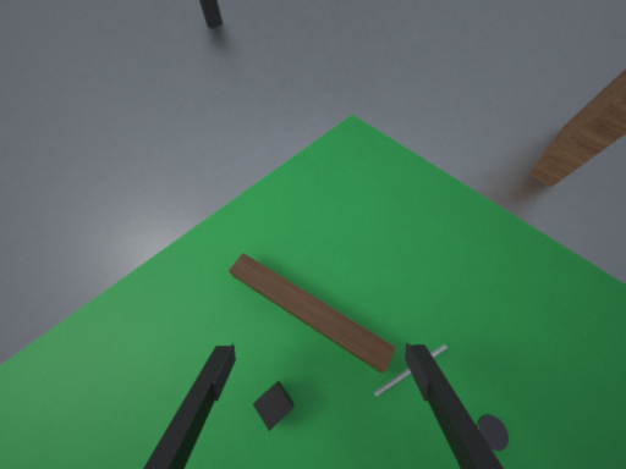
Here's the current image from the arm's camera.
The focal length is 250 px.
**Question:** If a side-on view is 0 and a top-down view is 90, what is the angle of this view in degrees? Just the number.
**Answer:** 62

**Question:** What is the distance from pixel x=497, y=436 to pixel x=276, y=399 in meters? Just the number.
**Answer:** 0.147

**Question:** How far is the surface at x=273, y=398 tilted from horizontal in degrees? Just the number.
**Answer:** 0

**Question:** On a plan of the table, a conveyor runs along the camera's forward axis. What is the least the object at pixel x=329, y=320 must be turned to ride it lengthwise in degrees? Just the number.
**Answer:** 61

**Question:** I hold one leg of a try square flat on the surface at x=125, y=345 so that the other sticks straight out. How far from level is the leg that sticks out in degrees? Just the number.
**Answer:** 90

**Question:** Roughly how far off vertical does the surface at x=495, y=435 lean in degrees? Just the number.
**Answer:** 90

